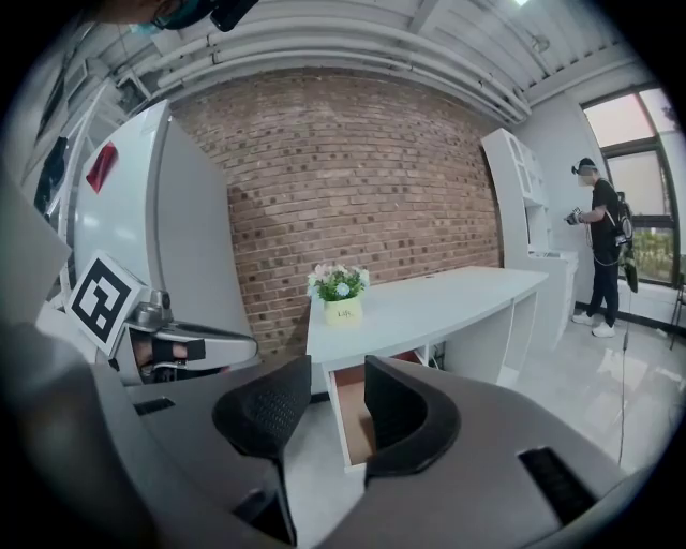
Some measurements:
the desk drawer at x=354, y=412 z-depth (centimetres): 41
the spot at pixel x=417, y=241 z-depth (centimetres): 101
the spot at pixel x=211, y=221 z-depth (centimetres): 55
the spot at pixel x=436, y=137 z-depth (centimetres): 96
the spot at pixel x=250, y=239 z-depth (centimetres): 83
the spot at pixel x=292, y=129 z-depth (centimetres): 78
